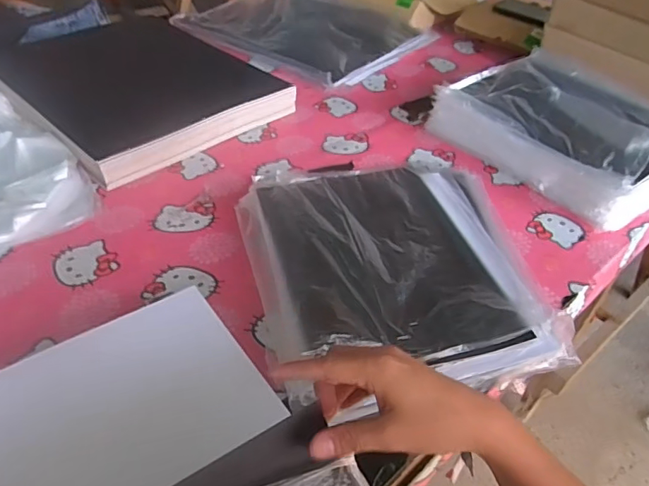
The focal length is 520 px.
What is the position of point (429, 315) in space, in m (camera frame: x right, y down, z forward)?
(0.127, 0.087, 0.600)

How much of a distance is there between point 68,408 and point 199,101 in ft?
3.052

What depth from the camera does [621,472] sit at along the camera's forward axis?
4.556ft

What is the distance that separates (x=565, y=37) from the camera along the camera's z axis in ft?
3.465

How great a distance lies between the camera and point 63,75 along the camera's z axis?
4.722 feet

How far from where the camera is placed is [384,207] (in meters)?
0.766

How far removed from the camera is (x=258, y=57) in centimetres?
123.1

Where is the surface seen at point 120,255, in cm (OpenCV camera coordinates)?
(-27.7, 1.9, 75.7)

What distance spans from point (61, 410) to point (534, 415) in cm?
137.5

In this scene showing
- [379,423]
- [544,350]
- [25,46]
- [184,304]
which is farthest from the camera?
[25,46]

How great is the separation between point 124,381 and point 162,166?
1.488ft

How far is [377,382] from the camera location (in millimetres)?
356

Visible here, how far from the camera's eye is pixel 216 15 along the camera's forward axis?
1.478 metres

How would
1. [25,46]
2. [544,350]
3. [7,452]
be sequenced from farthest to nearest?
[25,46] > [544,350] > [7,452]

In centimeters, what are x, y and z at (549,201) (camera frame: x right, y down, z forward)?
(37.4, -6.9, 81.3)

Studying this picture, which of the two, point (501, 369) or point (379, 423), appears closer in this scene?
point (379, 423)

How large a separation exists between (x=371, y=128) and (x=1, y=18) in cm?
98.5

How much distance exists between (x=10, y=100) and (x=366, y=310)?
33.90 inches

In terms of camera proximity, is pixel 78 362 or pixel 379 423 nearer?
pixel 379 423

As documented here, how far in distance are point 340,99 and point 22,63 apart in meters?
0.858

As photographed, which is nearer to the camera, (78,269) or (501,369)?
(501,369)

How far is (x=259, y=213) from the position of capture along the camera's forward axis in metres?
0.763

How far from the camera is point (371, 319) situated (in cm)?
59.0
